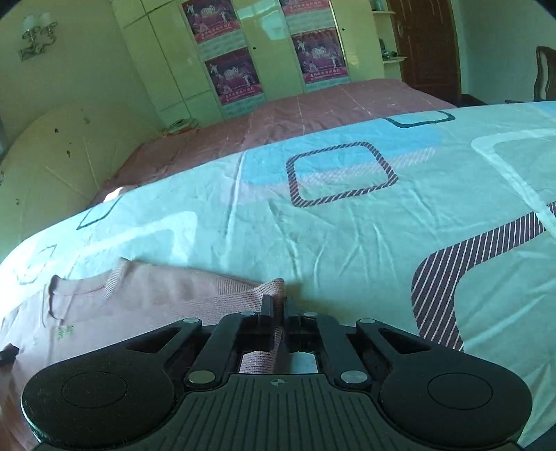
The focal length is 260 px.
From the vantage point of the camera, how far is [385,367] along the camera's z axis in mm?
61

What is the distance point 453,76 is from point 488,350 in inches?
130.95

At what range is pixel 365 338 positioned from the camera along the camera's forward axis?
0.077 m

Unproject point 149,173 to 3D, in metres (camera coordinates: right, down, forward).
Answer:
(-0.718, -0.371, 1.288)

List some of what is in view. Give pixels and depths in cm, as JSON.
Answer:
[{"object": "pink cover", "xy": [312, 111], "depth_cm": 114.7}, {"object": "light blue sheet", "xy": [347, 222], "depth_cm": 20.1}, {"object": "collar", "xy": [83, 288], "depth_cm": 24.1}]

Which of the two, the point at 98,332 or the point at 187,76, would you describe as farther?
the point at 187,76

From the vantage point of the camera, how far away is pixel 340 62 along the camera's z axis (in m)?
1.747

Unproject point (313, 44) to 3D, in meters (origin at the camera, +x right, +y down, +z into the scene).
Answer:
(0.287, -1.586, 1.652)

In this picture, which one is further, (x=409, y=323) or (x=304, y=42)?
(x=304, y=42)

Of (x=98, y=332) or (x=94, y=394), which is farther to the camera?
(x=98, y=332)

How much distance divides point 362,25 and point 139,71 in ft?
6.423

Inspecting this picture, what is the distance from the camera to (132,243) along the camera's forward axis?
27.6cm

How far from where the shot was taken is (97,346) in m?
0.170

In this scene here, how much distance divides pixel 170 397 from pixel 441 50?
3.314 metres

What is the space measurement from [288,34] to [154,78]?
1.205m

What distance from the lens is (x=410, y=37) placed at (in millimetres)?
1792

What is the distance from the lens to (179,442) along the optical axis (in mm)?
35

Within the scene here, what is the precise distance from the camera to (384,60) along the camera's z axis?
1792 mm
